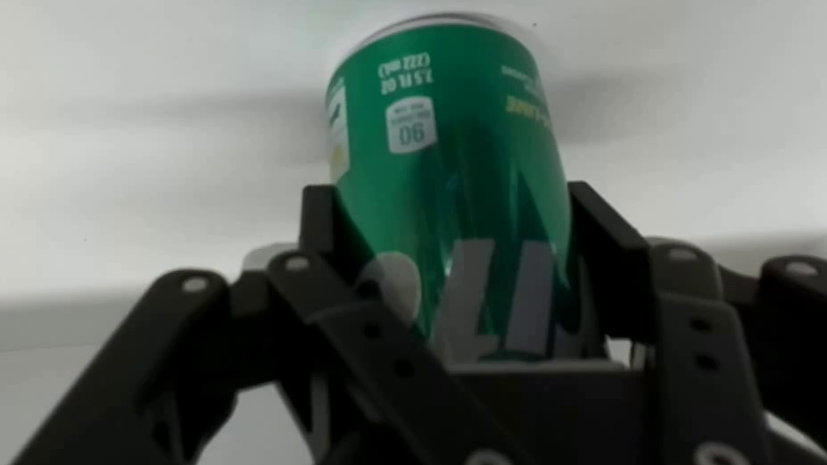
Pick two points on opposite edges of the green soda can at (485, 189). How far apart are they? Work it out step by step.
Physical span ≈ 4.9 cm
Endpoints: (346, 223), (562, 171)
Apparent span = sqrt((562 - 346)^2 + (223 - 171)^2) = 222 px
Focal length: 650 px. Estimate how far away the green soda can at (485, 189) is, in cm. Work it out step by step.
Depth = focal length * physical span / apparent span = 650 * 4.9 / 222 = 14.3 cm
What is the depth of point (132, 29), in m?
0.159
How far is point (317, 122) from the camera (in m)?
0.200
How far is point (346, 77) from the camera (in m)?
0.162
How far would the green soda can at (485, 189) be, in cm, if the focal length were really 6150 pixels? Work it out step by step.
Depth = focal length * physical span / apparent span = 6150 * 4.9 / 222 = 135.7 cm
